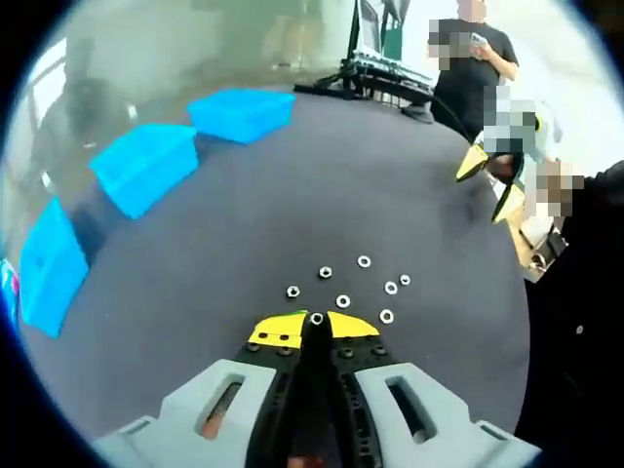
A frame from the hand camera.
Please compute the straight-line distance between the nut located at x=316, y=319 and the dark desk located at x=292, y=195.
=> 120 millimetres
At what distance from the camera does the nut located at x=316, y=319 appear?
=> 123 millimetres
Can you tell how far the surface at x=445, y=375 is from the camera?
=> 94 millimetres
Estimate how far from the lens the dark desk located at x=292, y=195 is.
=> 199 millimetres
Report the depth value at the surface at x=367, y=269.
=> 151 millimetres
Okay, the surface at x=223, y=147 versus the surface at x=287, y=198: which one's closer to the camera?
=> the surface at x=287, y=198
Let me know the depth of the surface at x=166, y=162.
=> 169 millimetres
